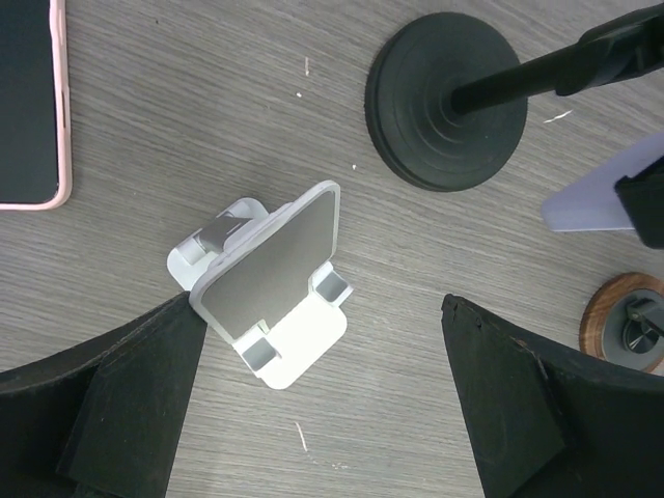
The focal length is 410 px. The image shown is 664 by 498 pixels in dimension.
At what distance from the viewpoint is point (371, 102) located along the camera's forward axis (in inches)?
9.81

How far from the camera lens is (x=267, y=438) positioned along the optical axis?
27.4cm

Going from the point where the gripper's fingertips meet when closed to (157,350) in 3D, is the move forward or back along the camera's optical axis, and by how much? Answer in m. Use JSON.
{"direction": "back", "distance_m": 0.043}

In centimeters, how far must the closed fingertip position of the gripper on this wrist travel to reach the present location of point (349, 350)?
14.0

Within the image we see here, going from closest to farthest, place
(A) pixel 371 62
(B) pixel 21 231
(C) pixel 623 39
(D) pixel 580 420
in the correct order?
(D) pixel 580 420 → (C) pixel 623 39 → (B) pixel 21 231 → (A) pixel 371 62

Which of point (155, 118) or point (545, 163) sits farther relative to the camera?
point (545, 163)

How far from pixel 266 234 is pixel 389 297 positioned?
157 millimetres

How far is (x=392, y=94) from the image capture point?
9.67 inches

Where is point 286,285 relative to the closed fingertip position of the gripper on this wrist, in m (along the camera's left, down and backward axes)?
(0.017, -0.003, -0.029)

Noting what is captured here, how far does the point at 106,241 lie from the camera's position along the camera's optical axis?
0.765ft

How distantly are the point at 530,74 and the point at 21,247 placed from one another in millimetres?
278

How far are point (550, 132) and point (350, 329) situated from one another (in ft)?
0.664

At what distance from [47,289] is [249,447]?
0.522 feet

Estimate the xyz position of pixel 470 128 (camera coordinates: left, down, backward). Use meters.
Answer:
(-0.087, -0.078, -0.257)

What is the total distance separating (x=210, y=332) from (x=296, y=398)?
74 millimetres

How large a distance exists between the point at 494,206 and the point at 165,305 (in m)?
0.240

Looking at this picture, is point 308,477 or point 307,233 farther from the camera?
point 308,477

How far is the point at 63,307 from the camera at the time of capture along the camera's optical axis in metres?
0.233

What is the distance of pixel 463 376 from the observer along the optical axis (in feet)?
0.417

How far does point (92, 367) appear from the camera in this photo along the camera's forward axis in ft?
0.261

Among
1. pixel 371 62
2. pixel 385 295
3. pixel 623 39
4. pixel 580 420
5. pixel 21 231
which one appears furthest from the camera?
pixel 385 295

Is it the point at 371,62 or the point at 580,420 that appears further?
the point at 371,62

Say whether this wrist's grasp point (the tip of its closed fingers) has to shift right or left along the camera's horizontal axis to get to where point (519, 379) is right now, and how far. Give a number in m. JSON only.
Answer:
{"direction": "right", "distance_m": 0.045}

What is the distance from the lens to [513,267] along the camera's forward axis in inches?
11.86

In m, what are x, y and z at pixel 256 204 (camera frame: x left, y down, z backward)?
(0.046, -0.028, -0.244)

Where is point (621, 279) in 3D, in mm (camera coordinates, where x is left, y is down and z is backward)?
(-230, 23, -321)

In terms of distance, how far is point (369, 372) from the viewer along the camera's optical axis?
0.935ft
